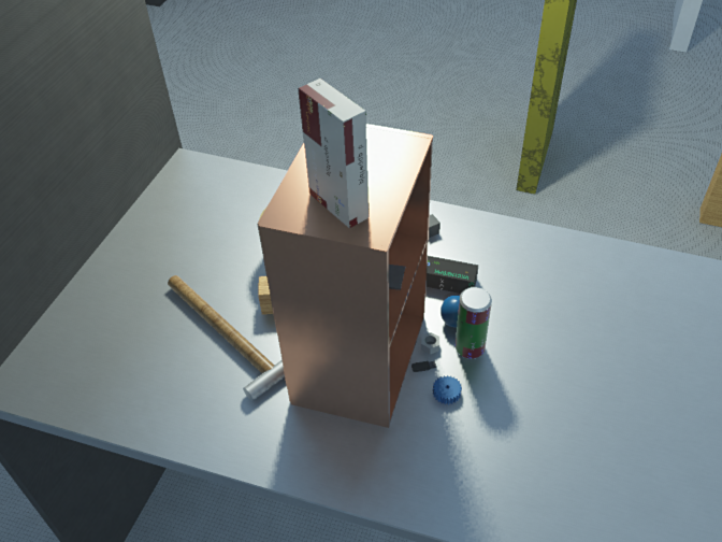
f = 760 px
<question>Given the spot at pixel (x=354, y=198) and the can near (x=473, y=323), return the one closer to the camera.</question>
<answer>spot at pixel (x=354, y=198)</answer>
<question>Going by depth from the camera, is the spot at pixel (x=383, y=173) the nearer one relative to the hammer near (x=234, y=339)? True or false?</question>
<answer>True</answer>
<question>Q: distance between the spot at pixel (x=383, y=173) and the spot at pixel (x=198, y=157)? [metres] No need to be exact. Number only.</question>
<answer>0.8</answer>
